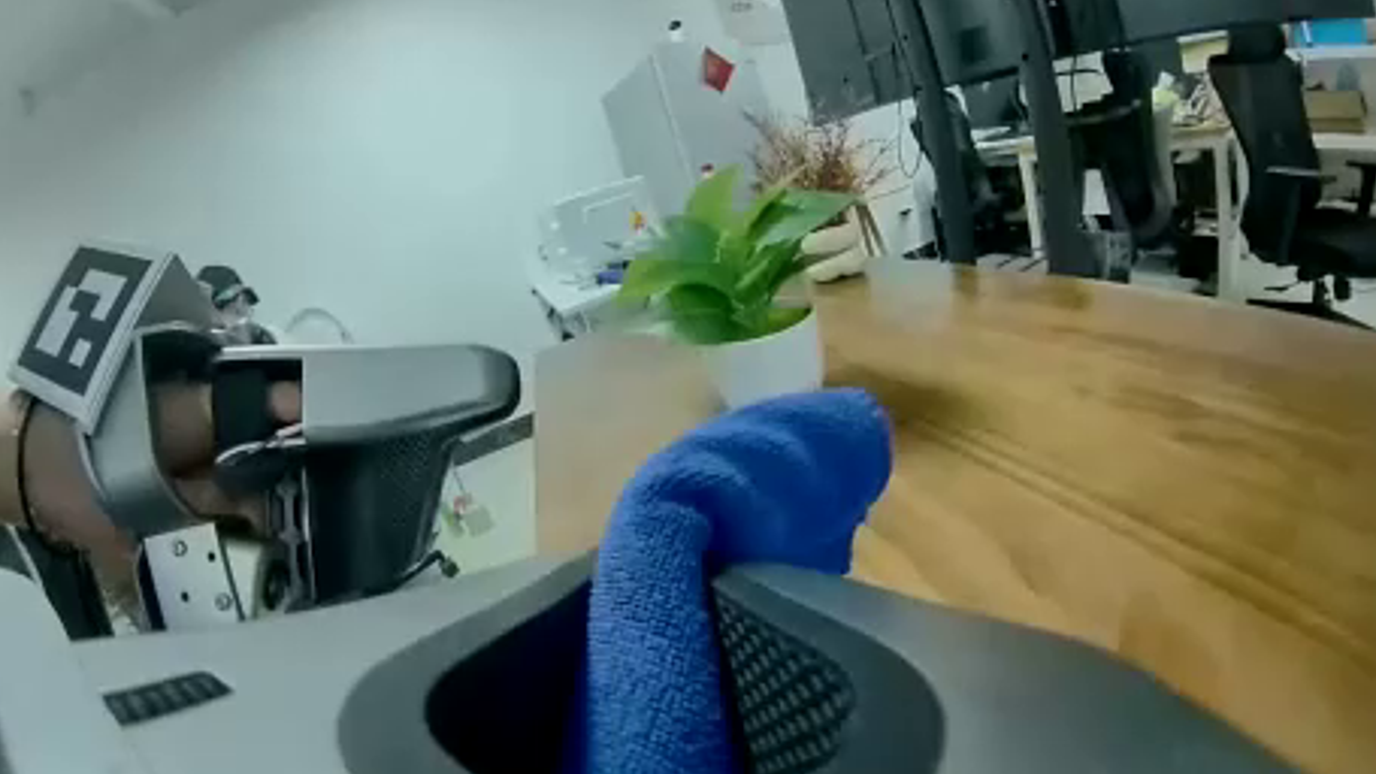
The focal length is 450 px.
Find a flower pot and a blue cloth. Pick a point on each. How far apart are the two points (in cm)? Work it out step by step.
Flower pot: at (781, 361), depth ~ 32.2 cm
Blue cloth: at (775, 479), depth ~ 10.5 cm
Gap across the image ~ 5.8 cm
Depth gap = 32.2 - 10.5 = 21.7 cm
Total distance = sqrt(gap across the image**2 + depth gap**2) = sqrt(5.8**2 + 21.7**2) = 22.5 cm
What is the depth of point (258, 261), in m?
1.727
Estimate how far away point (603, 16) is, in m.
2.007
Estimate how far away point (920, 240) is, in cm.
274.0
